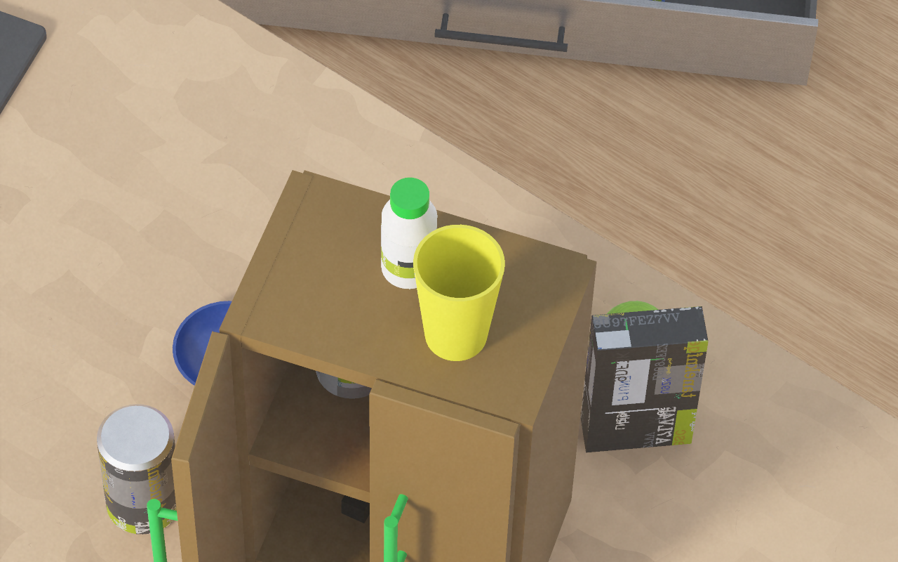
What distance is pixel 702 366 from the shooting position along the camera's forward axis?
2777mm

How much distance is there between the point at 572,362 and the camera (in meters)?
2.572

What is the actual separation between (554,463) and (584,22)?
1.470 metres

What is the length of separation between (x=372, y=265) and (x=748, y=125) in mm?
1627

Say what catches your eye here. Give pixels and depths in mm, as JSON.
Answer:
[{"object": "box", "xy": [643, 378], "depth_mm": 2784}, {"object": "can", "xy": [136, 465], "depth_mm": 2728}]

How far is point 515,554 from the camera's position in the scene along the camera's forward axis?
2.626 metres

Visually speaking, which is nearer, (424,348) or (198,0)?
(424,348)

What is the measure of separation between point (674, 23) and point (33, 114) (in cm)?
117.7

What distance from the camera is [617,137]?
406.6 cm

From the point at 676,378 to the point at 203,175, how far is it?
531 mm

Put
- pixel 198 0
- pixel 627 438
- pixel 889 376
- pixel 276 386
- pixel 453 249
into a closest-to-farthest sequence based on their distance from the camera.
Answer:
1. pixel 453 249
2. pixel 276 386
3. pixel 627 438
4. pixel 198 0
5. pixel 889 376

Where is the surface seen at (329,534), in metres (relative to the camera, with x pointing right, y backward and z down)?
(-0.105, -2.812, 0.223)

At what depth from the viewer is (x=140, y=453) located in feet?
8.968

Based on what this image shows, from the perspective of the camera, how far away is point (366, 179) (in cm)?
304.1

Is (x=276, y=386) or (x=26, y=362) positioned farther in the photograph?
(x=26, y=362)

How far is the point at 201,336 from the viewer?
2934mm

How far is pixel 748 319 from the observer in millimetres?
3921

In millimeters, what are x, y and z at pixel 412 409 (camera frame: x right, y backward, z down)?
(-28, -2460, 99)
